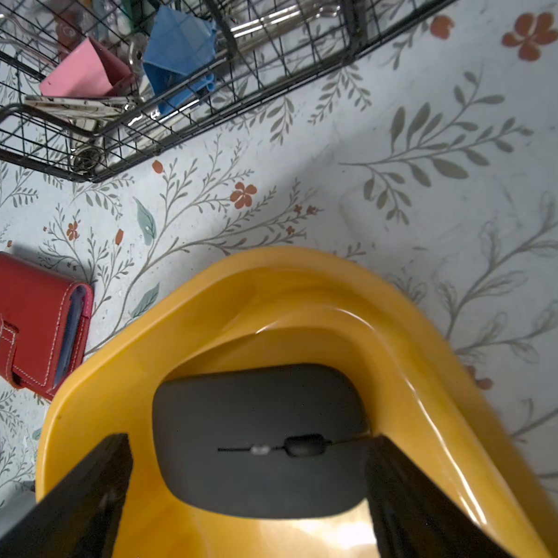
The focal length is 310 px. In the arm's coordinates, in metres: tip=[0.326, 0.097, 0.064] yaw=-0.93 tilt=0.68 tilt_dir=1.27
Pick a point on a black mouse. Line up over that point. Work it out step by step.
Black mouse: pixel (261, 435)
Going straight down, the gripper lands at: (288, 412)
Error right in the picture ≈ -0.012 m
Error up in the picture ≈ -0.011 m
Picture right, in the arm's axes = (cos(yaw), sin(yaw)) = (cos(-0.93), sin(-0.93)) = (0.598, -0.802)
Picture up, in the arm's axes = (-sin(yaw), cos(yaw)) = (0.802, 0.598)
Move = error right × picture right + error up × picture up = -0.012 × (0.598, -0.802) + (-0.011) × (0.802, 0.598) = (-0.016, 0.003) m
Goal = tip + move = (0.326, 0.097) + (-0.016, 0.003) = (0.310, 0.100) m
Distance to move = √((-0.016)² + 0.003²) = 0.016 m
Lined up already (within 0.02 m)? 0.016 < 0.02, so yes
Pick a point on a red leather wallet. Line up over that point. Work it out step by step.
Red leather wallet: pixel (35, 307)
Going straight down, the gripper lands at: (288, 412)
Error right in the picture ≈ -0.177 m
Error up in the picture ≈ 0.036 m
Picture right, in the arm's axes = (cos(yaw), sin(yaw)) = (cos(-0.93), sin(-0.93)) = (0.598, -0.802)
Picture up, in the arm's axes = (-sin(yaw), cos(yaw)) = (0.802, 0.598)
Move = error right × picture right + error up × picture up = -0.177 × (0.598, -0.802) + 0.036 × (0.802, 0.598) = (-0.077, 0.163) m
Goal = tip + move = (0.326, 0.097) + (-0.077, 0.163) = (0.249, 0.260) m
Distance to move = √((-0.077)² + 0.163²) = 0.180 m
Lined up already (within 0.02 m)? 0.180 ≥ 0.02, so no
